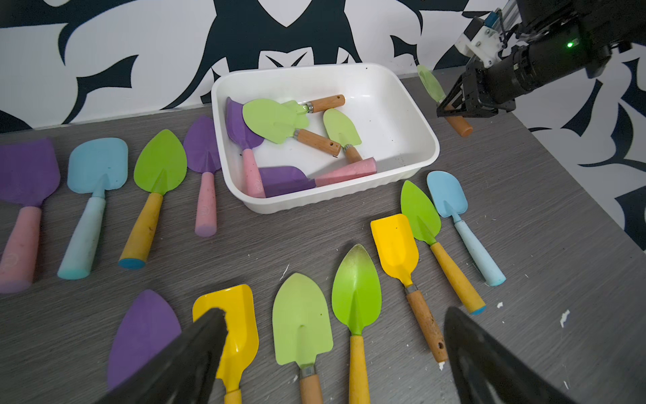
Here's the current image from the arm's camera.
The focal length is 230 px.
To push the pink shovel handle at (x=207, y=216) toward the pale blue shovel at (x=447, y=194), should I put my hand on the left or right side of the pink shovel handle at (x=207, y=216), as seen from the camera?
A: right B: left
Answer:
B
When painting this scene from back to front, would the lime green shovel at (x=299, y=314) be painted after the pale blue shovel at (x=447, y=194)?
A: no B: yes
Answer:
B
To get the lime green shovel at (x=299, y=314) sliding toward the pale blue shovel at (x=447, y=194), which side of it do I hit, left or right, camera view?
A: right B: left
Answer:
B
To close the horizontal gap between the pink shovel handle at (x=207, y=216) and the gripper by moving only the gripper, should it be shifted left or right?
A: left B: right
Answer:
A
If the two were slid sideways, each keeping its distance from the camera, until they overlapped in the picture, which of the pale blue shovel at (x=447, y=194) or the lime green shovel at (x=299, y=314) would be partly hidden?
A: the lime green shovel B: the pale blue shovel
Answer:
B
